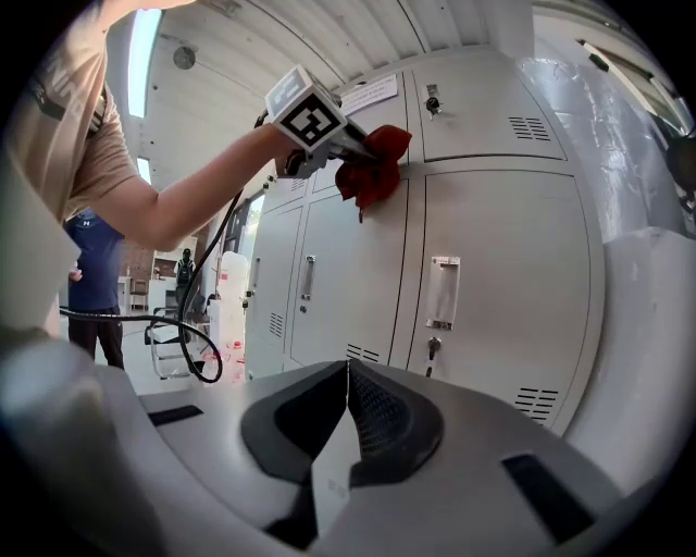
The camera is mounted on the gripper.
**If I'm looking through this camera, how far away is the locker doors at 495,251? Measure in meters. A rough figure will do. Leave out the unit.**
0.18

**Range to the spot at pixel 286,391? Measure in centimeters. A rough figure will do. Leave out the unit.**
7

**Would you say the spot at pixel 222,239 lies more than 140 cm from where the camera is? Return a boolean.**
True

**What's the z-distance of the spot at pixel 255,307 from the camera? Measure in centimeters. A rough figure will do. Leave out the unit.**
53

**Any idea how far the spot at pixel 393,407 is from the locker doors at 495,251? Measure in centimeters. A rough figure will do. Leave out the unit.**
23

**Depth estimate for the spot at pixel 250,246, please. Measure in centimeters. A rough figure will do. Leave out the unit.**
240

